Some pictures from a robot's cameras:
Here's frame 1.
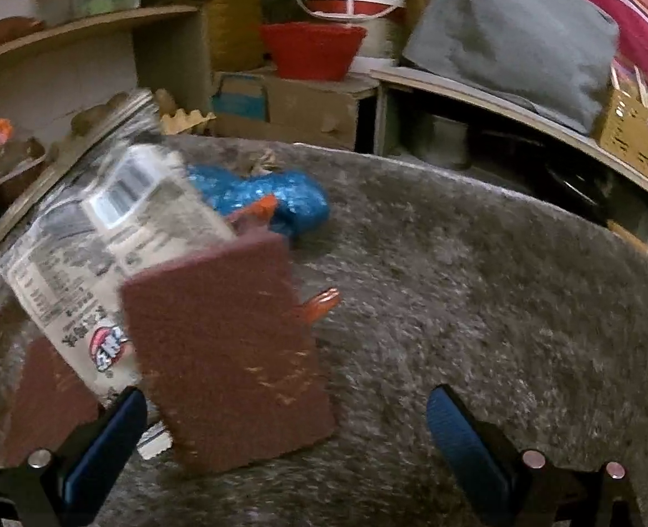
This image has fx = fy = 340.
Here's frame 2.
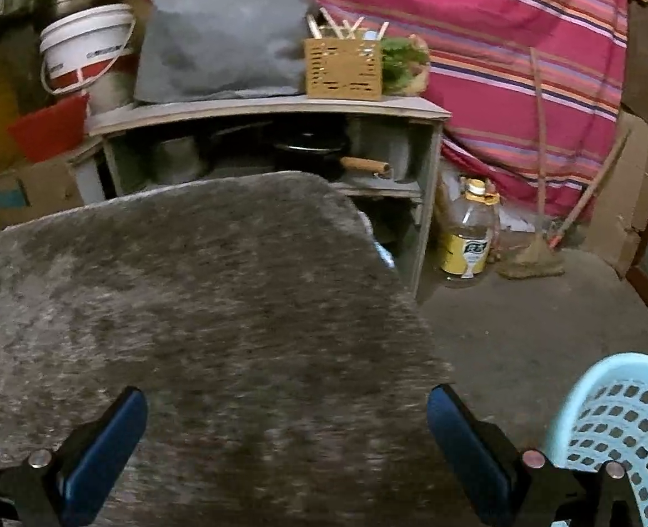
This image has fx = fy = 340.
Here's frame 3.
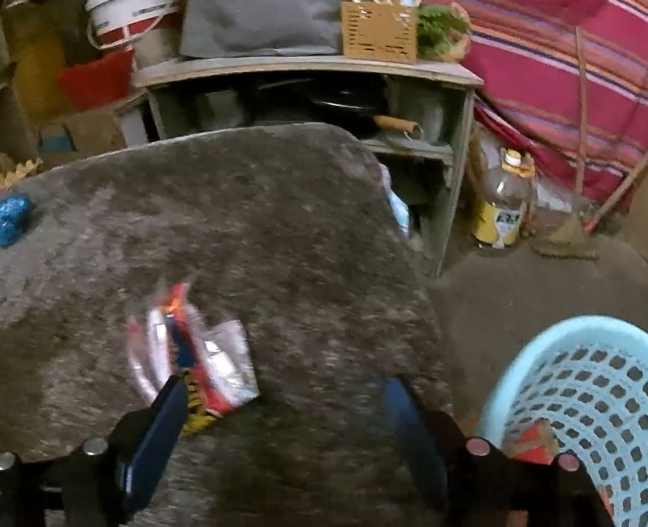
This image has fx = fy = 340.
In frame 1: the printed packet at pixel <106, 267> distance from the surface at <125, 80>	85.4 cm
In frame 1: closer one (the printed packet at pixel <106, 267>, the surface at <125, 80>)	the printed packet at pixel <106, 267>
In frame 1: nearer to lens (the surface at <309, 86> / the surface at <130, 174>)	the surface at <130, 174>
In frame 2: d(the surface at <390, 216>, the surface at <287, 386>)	84.3 cm
